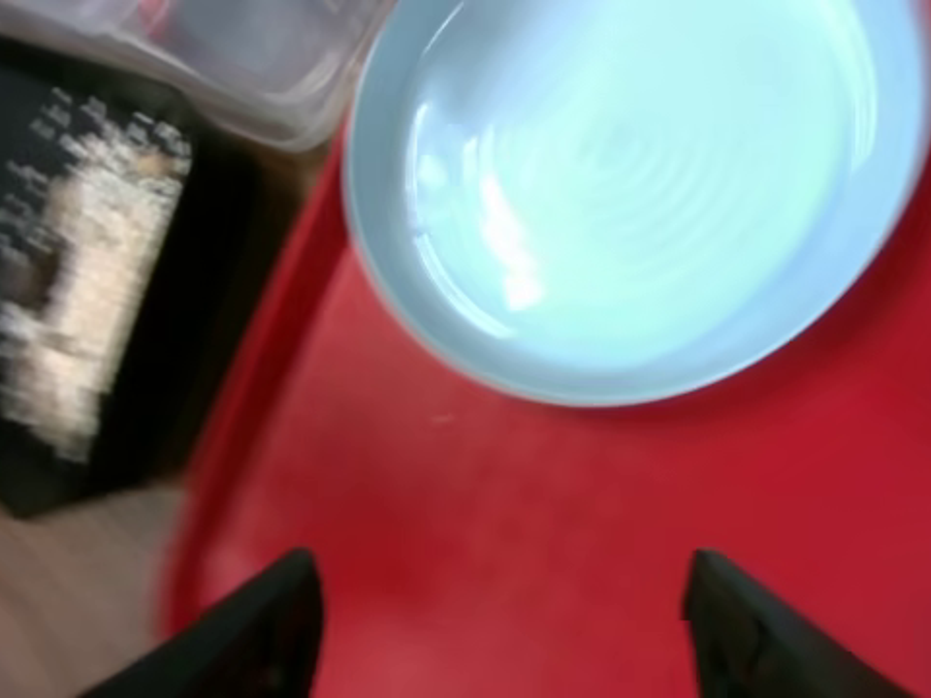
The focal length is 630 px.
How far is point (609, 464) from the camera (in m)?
0.208
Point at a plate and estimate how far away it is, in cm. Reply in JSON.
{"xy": [633, 163], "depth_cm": 21.4}
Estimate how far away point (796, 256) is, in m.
0.183
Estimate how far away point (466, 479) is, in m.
0.225
